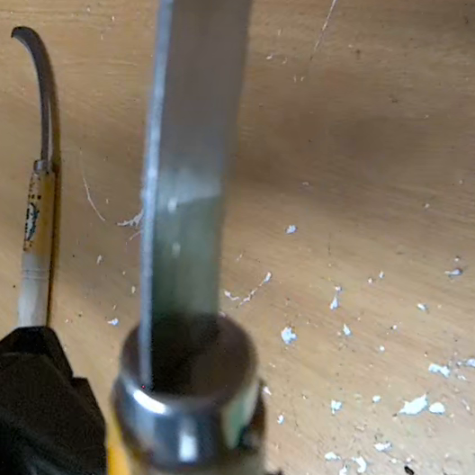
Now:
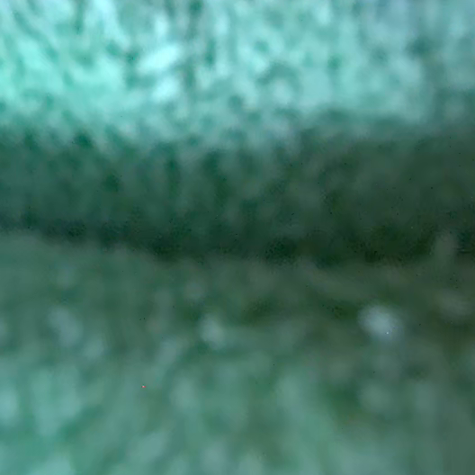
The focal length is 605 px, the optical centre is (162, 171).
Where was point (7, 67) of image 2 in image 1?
out of view
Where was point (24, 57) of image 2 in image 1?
out of view
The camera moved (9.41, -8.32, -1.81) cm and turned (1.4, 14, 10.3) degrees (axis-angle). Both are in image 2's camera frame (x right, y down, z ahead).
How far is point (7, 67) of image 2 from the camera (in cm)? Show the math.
In image 1: out of view, so can't triangulate
Depth ≈ 5.4 cm
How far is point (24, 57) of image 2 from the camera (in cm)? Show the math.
In image 1: out of view, so can't triangulate
Depth ≈ 5.3 cm
